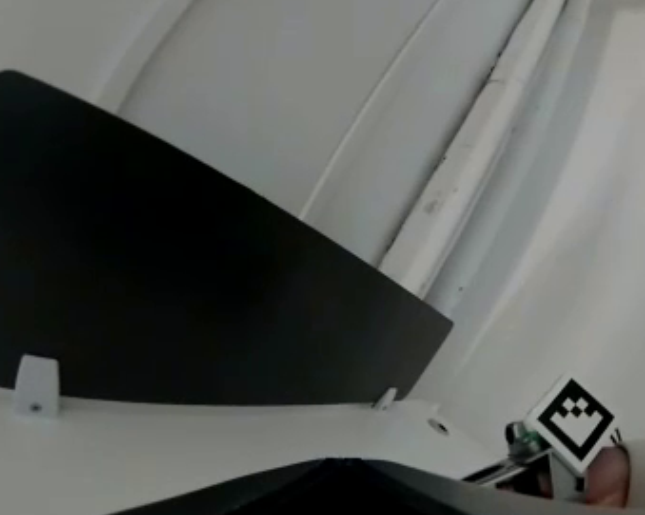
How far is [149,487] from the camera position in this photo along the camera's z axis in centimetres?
18.3

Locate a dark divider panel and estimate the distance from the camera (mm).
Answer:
[149,284], 232 mm

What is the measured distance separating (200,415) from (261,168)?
33.8 cm

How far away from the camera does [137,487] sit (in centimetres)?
17.8

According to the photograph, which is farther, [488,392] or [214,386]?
[488,392]

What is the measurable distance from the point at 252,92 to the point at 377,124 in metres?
0.232

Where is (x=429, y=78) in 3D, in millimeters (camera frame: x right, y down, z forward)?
(200, -362, 528)

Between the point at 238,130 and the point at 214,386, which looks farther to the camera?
the point at 238,130

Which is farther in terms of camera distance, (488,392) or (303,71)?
(488,392)

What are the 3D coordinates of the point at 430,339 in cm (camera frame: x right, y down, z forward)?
(24.7, 17.9, 60.2)

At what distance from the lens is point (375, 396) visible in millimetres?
552

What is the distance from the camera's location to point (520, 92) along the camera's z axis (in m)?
0.555

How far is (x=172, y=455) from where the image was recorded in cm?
23.1

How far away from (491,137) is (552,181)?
539 millimetres

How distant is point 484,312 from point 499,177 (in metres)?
0.424

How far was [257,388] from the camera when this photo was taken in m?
0.348

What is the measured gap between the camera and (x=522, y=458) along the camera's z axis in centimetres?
17.9

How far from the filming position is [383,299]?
0.437 metres
